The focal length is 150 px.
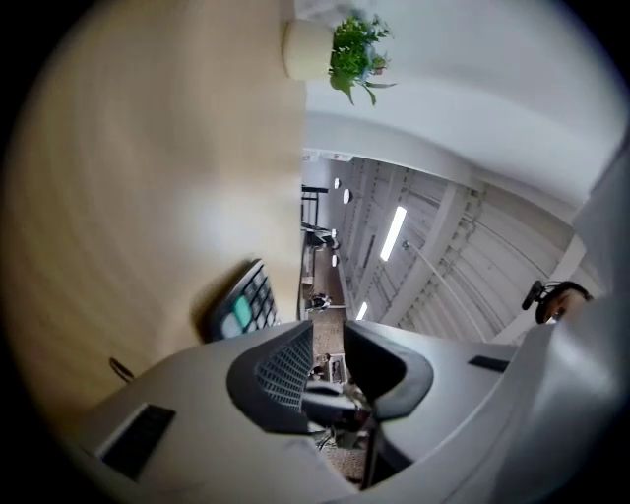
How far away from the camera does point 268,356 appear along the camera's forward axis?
0.204 feet

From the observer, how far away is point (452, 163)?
1113 millimetres

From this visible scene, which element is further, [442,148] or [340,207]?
[340,207]

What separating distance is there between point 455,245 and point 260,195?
107.98 inches

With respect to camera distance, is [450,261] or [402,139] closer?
[402,139]

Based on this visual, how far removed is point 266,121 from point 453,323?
3.001 metres

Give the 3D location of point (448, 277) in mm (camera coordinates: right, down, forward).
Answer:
(2022, 491, 2026)

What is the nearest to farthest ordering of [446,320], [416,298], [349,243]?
[446,320]
[416,298]
[349,243]

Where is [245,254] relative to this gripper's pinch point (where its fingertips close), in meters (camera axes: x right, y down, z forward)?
(-0.097, -0.046, 0.042)

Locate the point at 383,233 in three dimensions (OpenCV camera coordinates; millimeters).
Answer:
(1625, -396, 4057)

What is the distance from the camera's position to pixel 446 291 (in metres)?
2.044

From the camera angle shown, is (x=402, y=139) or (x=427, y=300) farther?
(x=427, y=300)

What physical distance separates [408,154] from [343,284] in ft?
15.080

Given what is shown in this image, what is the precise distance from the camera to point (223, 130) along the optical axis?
78 mm

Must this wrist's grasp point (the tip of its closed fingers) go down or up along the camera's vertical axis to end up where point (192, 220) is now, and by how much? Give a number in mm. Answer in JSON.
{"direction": "up", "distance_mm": 69}

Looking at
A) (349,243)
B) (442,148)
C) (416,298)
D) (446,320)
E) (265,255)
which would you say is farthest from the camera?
(349,243)

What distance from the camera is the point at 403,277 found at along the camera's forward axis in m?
3.249

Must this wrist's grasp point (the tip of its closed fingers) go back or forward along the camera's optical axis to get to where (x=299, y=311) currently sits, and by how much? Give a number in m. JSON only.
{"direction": "forward", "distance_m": 0.987}

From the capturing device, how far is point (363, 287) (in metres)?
4.757

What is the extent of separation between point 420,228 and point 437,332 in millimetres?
2021

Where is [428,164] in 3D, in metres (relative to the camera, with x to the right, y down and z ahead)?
(0.981, -0.797, 1.145)

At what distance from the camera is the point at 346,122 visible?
944 mm

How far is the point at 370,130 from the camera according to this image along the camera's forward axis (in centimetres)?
98.1

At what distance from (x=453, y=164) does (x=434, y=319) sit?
2530 mm

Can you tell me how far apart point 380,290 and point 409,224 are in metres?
2.251

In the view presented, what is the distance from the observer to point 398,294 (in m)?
3.081

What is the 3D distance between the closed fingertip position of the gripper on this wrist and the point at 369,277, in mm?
4808
